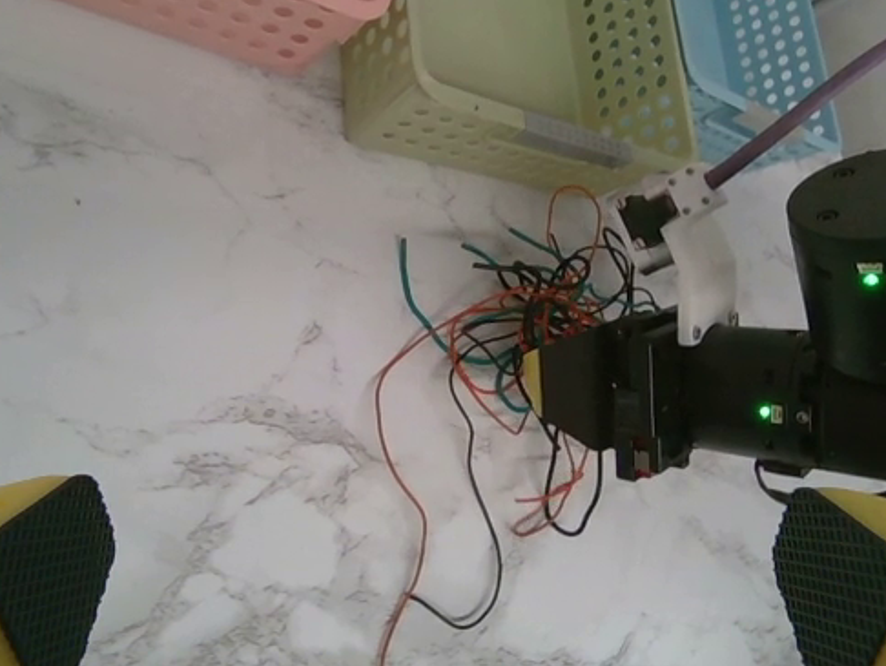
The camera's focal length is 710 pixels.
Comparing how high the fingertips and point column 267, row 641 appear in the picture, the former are higher.
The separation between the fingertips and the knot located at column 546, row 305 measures 33.2 centimeters.
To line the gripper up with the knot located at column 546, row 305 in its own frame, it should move 5.8 centimeters right and 13.5 centimeters down.
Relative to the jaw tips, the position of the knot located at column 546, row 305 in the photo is higher.
